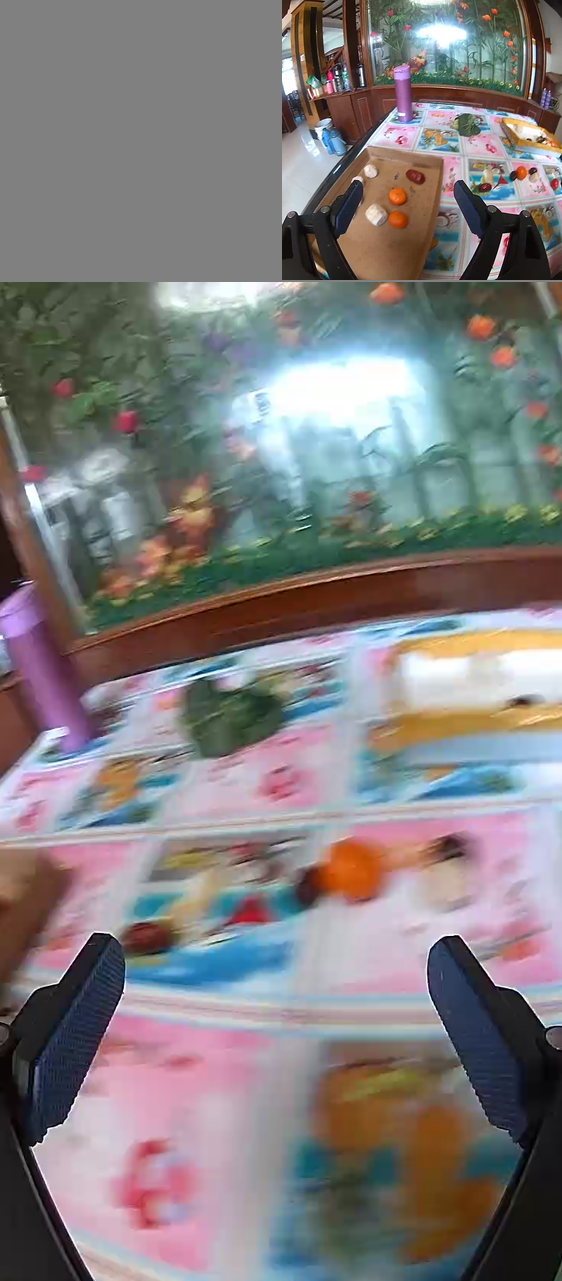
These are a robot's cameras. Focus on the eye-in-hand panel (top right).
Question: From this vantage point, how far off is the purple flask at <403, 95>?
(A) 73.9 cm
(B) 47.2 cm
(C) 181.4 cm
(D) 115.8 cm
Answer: B

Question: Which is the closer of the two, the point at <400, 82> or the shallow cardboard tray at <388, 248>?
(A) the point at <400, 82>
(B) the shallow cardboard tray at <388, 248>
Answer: B

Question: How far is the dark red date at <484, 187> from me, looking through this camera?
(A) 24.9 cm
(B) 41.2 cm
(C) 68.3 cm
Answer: A

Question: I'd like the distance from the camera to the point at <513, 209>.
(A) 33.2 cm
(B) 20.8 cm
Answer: B

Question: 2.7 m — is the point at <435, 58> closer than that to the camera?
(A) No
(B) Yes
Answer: B

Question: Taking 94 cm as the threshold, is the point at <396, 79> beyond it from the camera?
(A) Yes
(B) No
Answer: B

